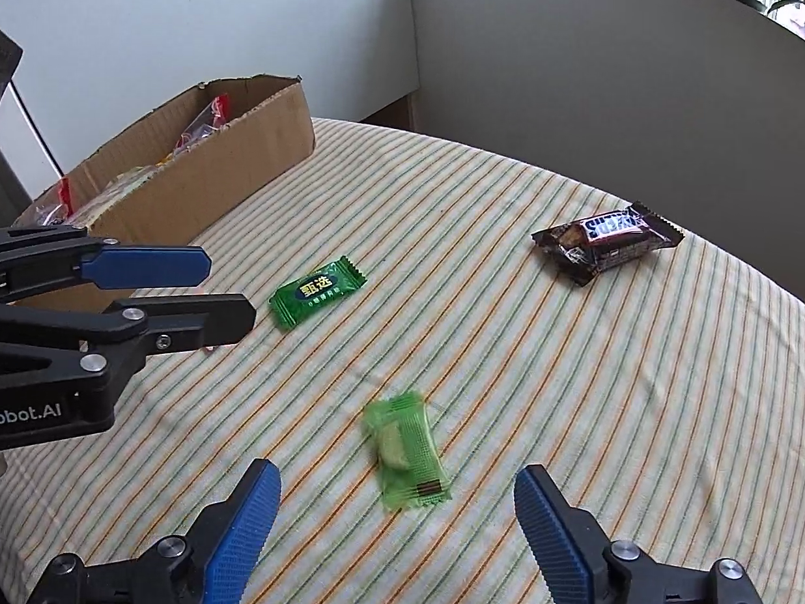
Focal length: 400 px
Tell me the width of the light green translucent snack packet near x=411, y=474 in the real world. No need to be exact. 2 cm.
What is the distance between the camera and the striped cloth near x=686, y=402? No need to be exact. 15 cm.
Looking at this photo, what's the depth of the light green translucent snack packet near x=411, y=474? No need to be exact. 15 cm.
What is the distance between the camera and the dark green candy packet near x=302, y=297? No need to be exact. 20 cm.
